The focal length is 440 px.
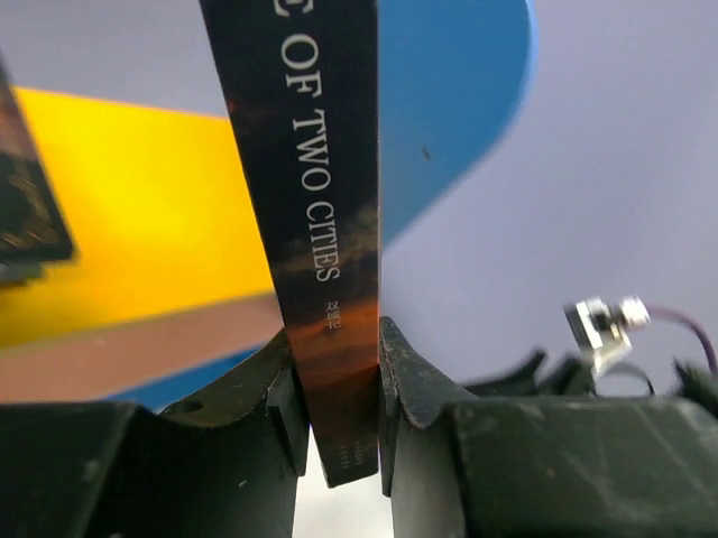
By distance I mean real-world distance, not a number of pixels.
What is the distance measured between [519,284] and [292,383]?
25.55 inches

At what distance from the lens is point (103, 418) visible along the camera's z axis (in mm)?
34

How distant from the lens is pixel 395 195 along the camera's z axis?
0.405 metres

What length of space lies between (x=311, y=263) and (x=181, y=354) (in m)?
0.383

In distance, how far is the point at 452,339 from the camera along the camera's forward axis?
0.776m

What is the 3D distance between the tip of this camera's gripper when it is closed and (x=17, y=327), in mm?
183

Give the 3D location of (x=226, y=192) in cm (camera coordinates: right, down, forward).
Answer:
(-11.5, -7.3, 38.1)

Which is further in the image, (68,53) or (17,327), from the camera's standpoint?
(68,53)

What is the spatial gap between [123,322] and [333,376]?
8.16 inches

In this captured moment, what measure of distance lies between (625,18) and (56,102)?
2.117 ft

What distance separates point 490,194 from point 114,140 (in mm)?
544

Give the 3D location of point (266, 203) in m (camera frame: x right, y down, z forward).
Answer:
(-0.014, -0.011, 0.065)

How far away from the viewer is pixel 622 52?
1.828 ft

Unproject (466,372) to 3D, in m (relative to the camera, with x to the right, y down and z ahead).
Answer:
(0.191, 0.171, 0.767)

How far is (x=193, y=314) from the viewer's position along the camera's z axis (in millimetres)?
446

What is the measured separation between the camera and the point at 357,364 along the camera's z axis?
10.0cm

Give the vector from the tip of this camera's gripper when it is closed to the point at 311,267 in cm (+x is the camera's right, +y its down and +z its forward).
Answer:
(-0.2, -1.8, -7.5)

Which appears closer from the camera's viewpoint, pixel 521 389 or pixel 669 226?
pixel 521 389

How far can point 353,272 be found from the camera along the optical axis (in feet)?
0.257

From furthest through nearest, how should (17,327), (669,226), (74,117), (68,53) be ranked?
(669,226) → (68,53) → (74,117) → (17,327)

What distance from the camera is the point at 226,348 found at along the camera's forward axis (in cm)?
45.0

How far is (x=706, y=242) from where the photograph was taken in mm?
531

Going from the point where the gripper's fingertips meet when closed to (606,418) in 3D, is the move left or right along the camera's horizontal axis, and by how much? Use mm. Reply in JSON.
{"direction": "right", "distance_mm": 24}

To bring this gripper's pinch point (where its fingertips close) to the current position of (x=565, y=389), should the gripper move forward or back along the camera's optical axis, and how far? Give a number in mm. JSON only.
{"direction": "forward", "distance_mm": 167}

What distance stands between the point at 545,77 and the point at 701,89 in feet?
0.620

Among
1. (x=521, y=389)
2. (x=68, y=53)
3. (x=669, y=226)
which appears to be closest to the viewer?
(x=521, y=389)

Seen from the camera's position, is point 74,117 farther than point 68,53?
No
